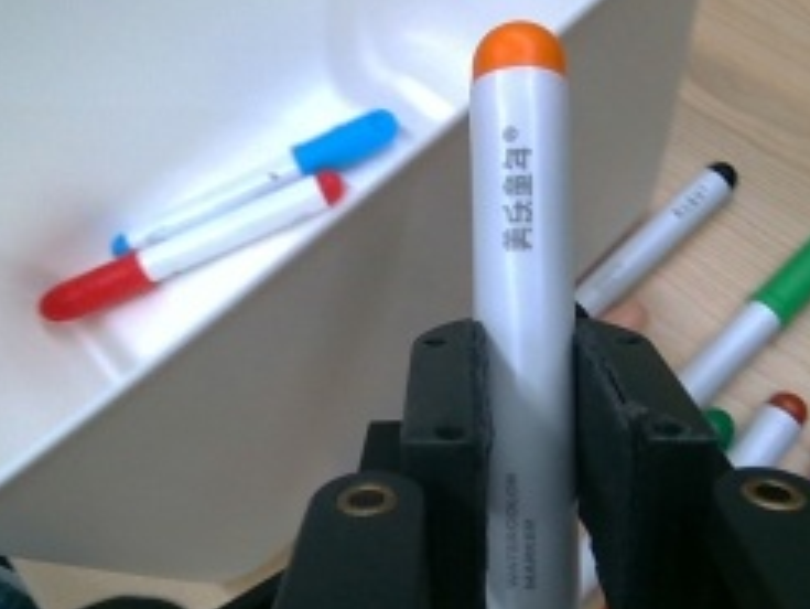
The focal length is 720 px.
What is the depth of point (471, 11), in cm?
30.9
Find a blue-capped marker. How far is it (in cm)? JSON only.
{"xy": [335, 150], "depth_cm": 30.5}
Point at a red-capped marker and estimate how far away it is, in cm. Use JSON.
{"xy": [127, 276], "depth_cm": 29.5}
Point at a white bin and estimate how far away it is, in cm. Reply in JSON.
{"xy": [24, 81], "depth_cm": 24.9}
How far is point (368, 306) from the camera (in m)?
0.169
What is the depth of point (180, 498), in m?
0.168
